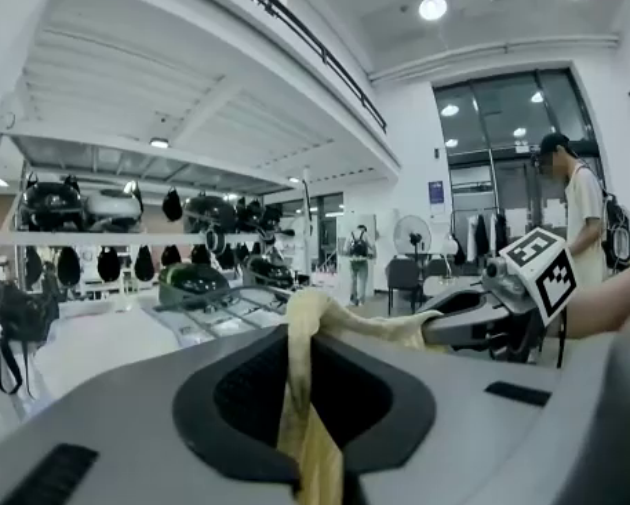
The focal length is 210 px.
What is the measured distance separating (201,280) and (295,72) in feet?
5.87

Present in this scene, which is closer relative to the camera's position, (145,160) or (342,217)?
(145,160)

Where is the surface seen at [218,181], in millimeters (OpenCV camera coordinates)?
(-742, -538, 1434)

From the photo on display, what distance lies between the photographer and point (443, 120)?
148.53 inches

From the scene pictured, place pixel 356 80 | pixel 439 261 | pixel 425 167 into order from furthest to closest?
pixel 425 167
pixel 356 80
pixel 439 261

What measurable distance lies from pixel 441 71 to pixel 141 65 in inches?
210.79

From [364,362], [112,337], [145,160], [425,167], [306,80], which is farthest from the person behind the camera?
[425,167]

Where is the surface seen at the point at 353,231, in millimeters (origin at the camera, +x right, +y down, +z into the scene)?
(790, -425, 4229)

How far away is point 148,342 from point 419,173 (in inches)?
190.77

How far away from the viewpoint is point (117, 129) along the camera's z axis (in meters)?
1.69

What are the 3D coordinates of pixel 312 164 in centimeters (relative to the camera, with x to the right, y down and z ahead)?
(-3.4, -176.1, 396.3)

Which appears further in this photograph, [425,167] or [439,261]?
[425,167]

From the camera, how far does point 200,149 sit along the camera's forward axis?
279.7 centimetres

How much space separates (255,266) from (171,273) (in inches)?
26.68

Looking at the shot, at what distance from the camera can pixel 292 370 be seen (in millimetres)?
100

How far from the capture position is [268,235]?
53.73 inches

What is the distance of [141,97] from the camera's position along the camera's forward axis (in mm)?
1330

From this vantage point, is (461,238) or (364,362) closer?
(364,362)

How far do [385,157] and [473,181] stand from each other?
2.07 metres

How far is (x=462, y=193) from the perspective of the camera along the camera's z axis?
3.74 m

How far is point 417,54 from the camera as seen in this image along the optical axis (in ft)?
10.16

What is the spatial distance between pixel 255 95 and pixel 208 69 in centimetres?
58.5

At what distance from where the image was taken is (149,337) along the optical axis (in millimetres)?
392
